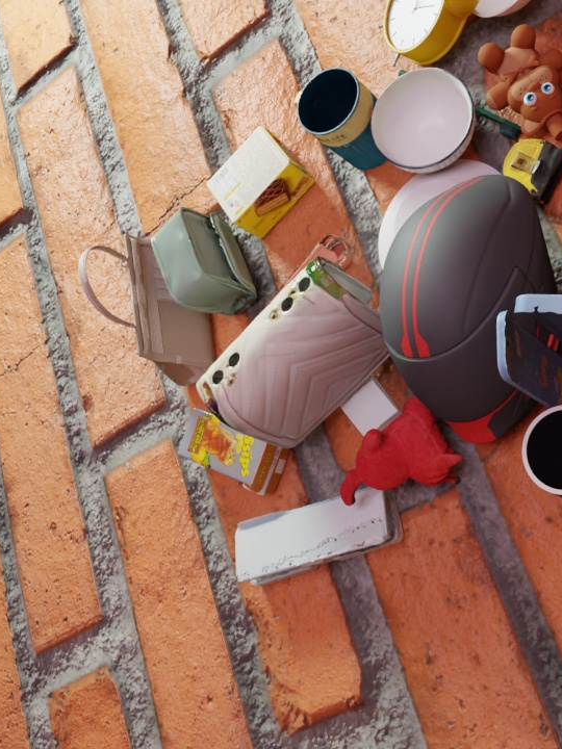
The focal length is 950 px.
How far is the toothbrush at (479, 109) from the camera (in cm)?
110.4
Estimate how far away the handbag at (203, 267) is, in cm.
118.9
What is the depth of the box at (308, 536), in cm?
105.9
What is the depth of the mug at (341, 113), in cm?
112.9
